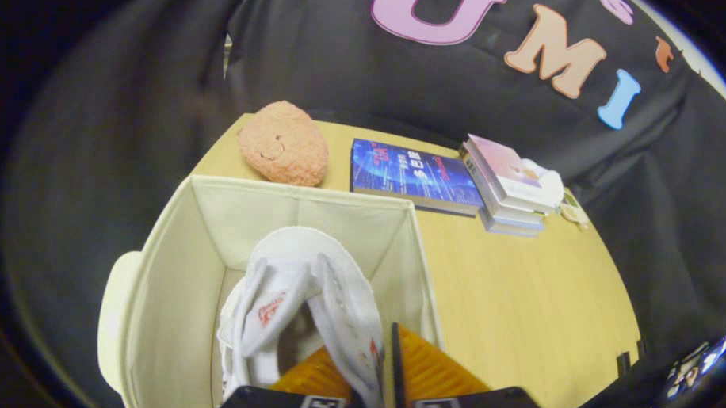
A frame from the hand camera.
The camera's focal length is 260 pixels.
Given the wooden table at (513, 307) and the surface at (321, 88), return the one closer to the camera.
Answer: wooden table at (513, 307)
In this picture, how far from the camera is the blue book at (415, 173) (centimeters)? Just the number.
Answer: 49.1
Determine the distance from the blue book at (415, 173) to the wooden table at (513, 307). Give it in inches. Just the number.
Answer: 13.2
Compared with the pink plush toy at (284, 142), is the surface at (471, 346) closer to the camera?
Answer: yes
